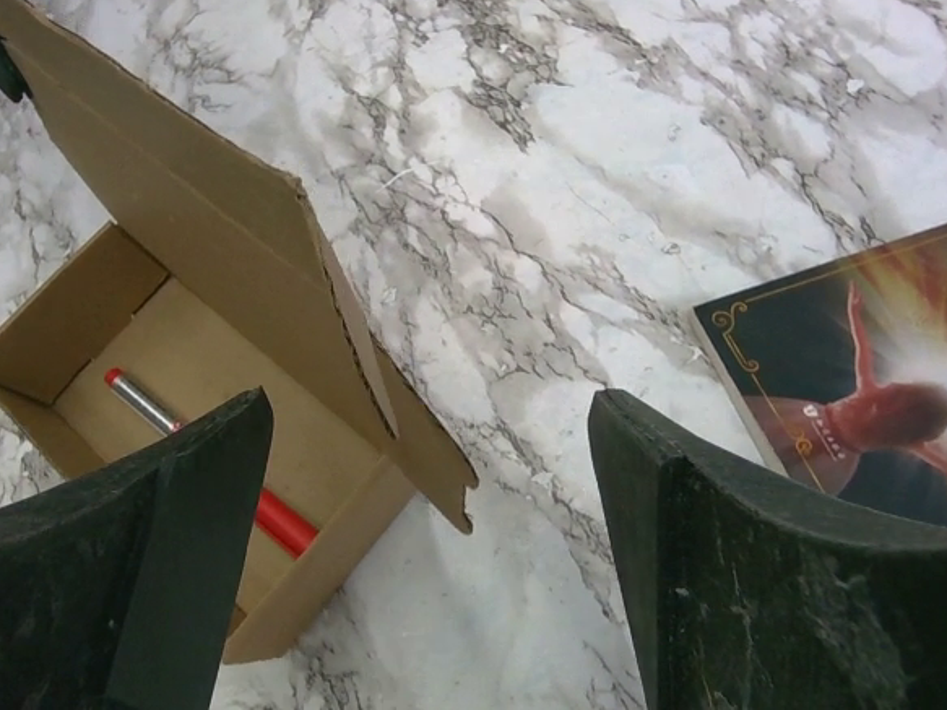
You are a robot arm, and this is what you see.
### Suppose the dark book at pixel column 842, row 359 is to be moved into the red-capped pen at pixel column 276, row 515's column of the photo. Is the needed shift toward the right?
no

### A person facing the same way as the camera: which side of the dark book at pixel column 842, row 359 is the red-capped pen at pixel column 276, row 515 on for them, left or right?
left

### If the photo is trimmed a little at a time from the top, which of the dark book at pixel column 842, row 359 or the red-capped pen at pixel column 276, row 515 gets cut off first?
the dark book

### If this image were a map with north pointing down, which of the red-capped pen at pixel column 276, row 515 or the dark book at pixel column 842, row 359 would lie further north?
the red-capped pen

